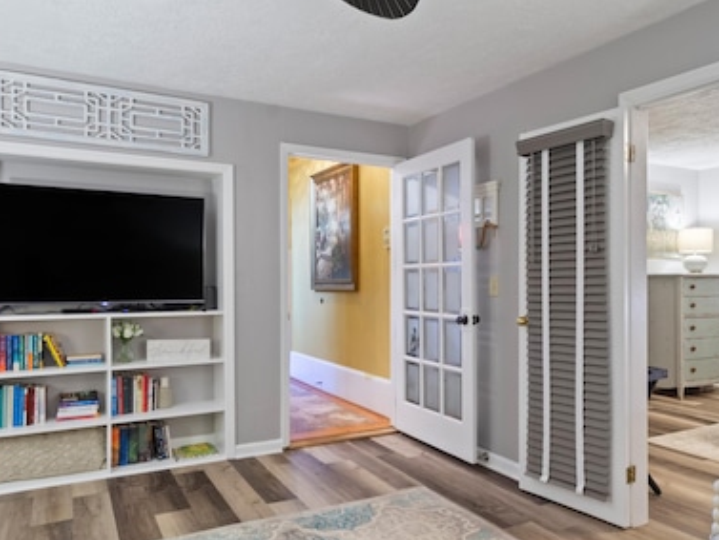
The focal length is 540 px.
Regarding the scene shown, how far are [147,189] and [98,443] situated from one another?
5.37 feet

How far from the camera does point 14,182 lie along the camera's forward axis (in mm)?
3151

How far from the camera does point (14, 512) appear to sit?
2659mm

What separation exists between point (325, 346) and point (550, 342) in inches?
121

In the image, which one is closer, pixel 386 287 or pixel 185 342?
pixel 185 342

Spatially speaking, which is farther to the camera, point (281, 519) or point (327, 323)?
point (327, 323)

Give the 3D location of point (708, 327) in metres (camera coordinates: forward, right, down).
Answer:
(5.57, 3.56, 0.59)

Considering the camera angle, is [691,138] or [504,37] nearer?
[504,37]

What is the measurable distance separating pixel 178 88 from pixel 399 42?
4.86ft

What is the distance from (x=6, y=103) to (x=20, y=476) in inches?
82.8

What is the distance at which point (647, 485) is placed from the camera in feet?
8.87

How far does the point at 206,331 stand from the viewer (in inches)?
146

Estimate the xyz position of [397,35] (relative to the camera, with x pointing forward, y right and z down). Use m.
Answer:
(2.71, 0.18, -1.17)

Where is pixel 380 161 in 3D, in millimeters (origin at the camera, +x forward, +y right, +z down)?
(4126, 152, -826)

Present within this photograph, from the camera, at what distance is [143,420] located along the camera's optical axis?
10.9 feet

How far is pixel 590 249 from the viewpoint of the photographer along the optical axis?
2744 millimetres

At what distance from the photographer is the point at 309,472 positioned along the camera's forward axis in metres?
3.27

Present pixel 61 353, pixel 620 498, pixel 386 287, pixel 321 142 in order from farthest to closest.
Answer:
1. pixel 386 287
2. pixel 321 142
3. pixel 61 353
4. pixel 620 498

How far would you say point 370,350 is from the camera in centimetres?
489

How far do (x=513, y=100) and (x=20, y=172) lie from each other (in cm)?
303

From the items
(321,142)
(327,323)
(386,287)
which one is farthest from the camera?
(327,323)

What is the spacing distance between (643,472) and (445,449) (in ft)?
4.28

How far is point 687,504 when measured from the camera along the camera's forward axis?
2843mm
